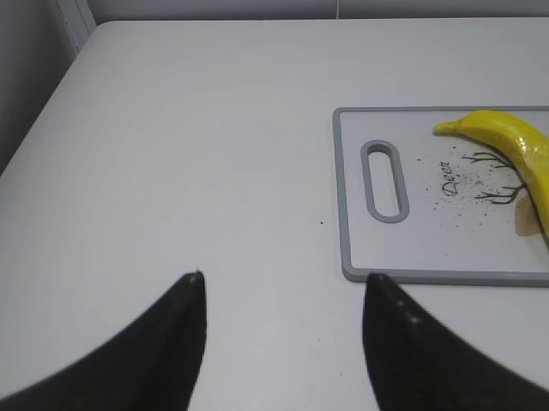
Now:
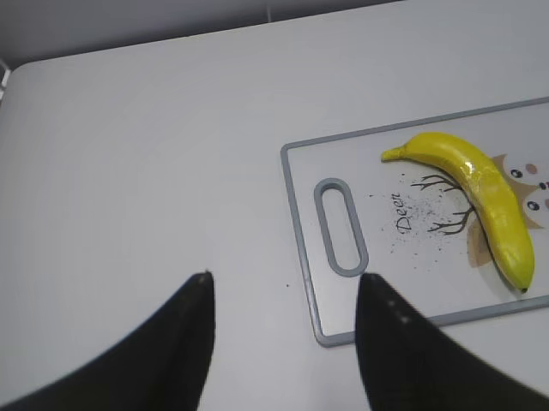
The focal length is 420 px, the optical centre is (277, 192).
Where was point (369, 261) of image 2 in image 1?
[409, 213]
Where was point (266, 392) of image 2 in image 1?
[282, 311]
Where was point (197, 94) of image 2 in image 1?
[263, 60]
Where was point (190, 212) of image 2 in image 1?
[237, 148]
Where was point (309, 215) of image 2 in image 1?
[353, 167]
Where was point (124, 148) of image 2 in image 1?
[186, 90]
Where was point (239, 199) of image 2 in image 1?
[286, 145]
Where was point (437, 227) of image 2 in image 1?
[485, 196]
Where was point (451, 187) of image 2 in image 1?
[503, 165]
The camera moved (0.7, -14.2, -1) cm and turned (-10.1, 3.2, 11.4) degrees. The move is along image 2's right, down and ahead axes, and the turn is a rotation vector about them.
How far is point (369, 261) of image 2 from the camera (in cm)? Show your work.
Match in image 1: (409, 213)
Lens distortion: small
With the camera's turn undone = (409, 213) rotated by (10.1, -3.2, -11.4) degrees = (379, 115)
Shift in y = 115 - 261 = -146 px
Pixels from centre = 115 - 192 = -77 px
Depth = (focal length * move down - pixels from centre * move ahead) / shift = (420 * (-14.2) - (-77) * (-1)) / (-146) = (-5964 - 77) / (-146) = -6041 / (-146) = 41.4 cm
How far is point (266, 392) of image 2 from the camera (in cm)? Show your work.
Match in image 1: (282, 311)
Lens distortion: small
With the camera's turn undone = (282, 311) rotated by (10.1, -3.2, -11.4) degrees = (274, 234)
Shift in y = 234 - 392 = -158 px
Pixels from centre = 234 - 192 = 42 px
Depth = (focal length * move down - pixels from centre * move ahead) / shift = (420 * (-14.2) - 42 * (-1)) / (-158) = (-5964 - (-42)) / (-158) = -5922 / (-158) = 37.5 cm
